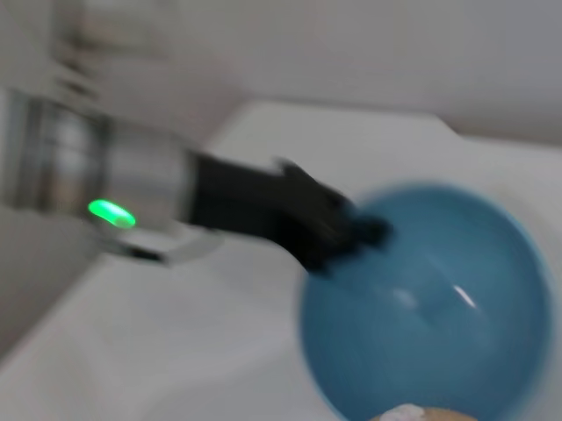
Of the surface at <200, 332> and the surface at <274, 116>, the one in front from the camera's view is the surface at <200, 332>.
As far as I can tell, the surface at <372, 110> is 64.6 cm from the camera.
The distance from the camera to the surface at <87, 333> is 67.9 cm.
The depth of the surface at <121, 381> is 59.5 cm.
The surface at <309, 112> appears at a camera distance of 73.8 cm.
